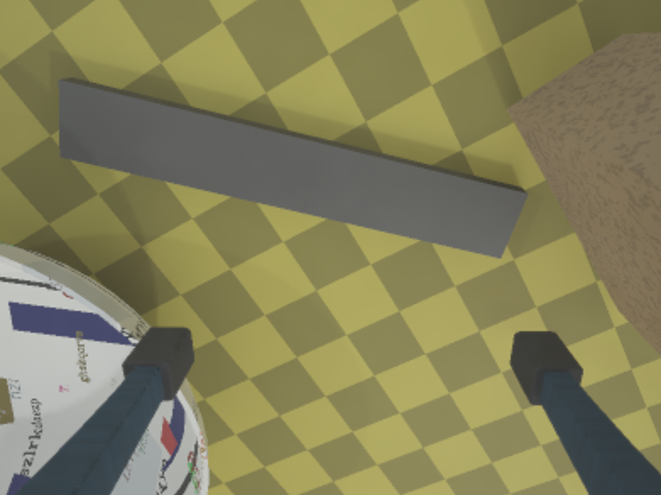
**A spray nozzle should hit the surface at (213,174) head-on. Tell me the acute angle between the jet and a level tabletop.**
90°

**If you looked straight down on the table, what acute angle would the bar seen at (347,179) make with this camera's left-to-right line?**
13°

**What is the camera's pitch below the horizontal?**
64°

